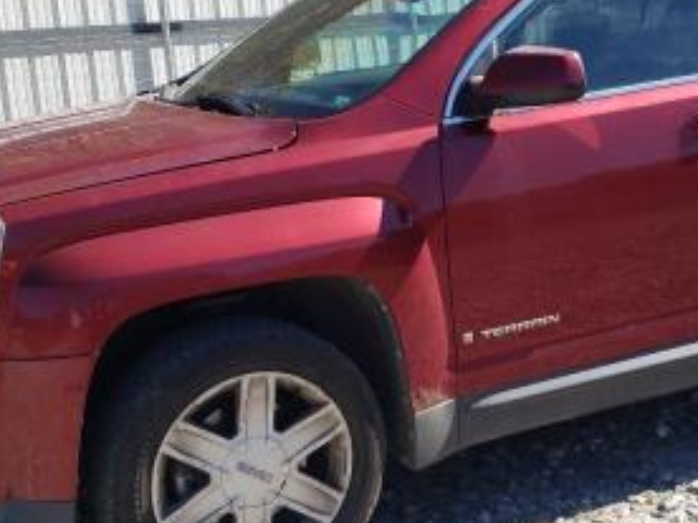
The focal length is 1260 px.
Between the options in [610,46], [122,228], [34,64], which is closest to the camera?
[122,228]

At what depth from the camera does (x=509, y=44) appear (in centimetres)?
369

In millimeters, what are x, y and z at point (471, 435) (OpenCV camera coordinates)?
(360, 511, 3666)

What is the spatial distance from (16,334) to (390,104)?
46.1 inches

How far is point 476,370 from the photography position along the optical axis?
3622 millimetres

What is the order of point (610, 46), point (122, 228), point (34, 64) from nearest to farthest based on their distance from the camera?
point (122, 228) → point (610, 46) → point (34, 64)

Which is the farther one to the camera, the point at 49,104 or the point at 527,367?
the point at 49,104

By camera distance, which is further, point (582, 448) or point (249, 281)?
point (582, 448)

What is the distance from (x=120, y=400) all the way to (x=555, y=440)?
1827 millimetres

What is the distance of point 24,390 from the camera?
316cm

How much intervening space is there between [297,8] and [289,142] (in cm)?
129

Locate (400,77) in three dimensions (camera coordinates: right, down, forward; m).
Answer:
(0.15, -0.53, 3.61)

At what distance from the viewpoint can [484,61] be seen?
11.9 ft

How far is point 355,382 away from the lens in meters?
3.44

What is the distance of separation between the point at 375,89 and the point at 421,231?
45cm

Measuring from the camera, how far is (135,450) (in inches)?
127

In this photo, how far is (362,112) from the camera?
3.52 m

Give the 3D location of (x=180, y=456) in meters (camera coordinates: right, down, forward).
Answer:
(-0.43, 0.50, 3.32)

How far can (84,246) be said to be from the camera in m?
3.18

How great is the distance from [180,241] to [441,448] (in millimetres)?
986

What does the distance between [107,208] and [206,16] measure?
8312 mm

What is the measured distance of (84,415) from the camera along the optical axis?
3282 mm

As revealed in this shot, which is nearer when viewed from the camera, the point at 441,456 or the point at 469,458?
the point at 441,456
